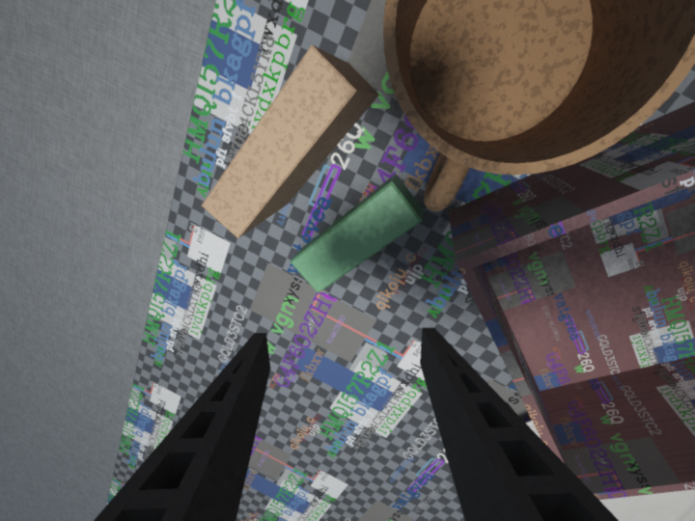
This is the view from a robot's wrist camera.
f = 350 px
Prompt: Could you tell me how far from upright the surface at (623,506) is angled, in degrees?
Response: 90

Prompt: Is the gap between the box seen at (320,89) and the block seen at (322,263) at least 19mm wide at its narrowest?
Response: yes

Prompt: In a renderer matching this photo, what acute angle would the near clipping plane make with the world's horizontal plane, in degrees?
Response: 27

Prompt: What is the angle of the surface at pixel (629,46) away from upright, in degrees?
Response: 0

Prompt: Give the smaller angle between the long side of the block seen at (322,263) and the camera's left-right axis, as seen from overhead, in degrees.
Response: 41

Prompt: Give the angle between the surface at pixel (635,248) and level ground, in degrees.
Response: 0

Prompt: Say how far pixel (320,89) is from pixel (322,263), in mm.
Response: 107

